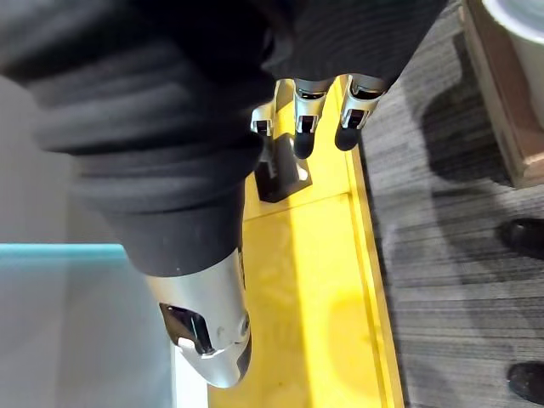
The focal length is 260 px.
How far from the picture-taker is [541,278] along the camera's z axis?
452 mm

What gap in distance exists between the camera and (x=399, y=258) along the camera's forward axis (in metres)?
0.602

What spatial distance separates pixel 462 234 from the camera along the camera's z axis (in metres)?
0.533

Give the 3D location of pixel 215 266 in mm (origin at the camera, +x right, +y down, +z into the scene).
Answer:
(-14, 15, 71)

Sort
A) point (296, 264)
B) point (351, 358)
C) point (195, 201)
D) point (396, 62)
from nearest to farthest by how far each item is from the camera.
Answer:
point (195, 201) < point (396, 62) < point (351, 358) < point (296, 264)

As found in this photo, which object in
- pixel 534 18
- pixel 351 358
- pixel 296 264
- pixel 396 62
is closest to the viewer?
pixel 396 62

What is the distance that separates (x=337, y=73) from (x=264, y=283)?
0.509 metres

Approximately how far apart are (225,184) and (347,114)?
0.394 ft

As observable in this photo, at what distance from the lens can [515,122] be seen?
346 mm

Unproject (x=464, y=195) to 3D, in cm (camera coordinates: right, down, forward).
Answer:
(41.8, -3.6, 53.8)

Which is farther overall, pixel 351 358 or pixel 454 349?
pixel 454 349

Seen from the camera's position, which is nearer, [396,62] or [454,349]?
[396,62]

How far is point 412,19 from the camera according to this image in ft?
0.244

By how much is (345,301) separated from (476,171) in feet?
1.281

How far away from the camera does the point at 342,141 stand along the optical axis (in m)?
0.181

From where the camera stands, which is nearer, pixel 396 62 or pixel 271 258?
pixel 396 62

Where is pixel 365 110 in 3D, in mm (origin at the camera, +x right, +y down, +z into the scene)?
(60, -60, 152)

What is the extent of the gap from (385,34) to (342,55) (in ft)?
0.042

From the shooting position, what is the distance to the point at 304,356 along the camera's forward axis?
0.479 meters

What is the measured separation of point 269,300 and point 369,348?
0.680 ft

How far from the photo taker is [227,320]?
79mm

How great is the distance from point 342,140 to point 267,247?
41.0cm

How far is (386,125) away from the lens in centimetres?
65.8
